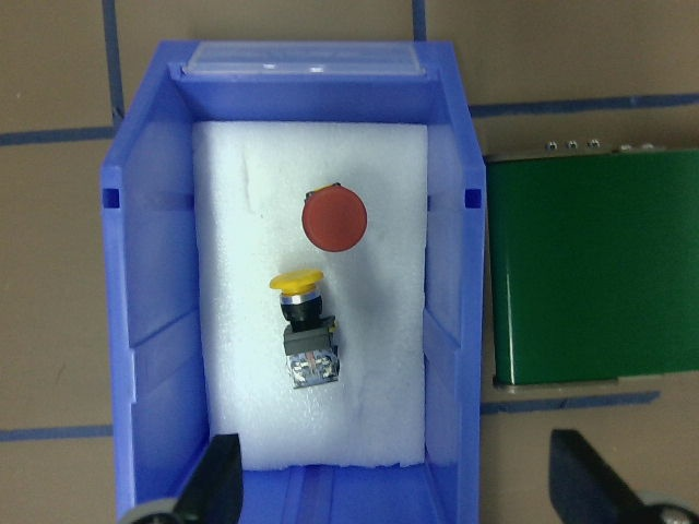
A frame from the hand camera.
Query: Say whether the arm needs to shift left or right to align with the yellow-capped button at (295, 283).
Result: Going by the photo, left.
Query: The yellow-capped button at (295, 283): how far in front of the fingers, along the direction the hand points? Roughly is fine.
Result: Looks like 0.18 m.
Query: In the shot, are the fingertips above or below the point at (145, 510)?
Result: In the shot, the fingertips are above the point at (145, 510).
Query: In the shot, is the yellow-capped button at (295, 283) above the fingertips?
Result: Yes.
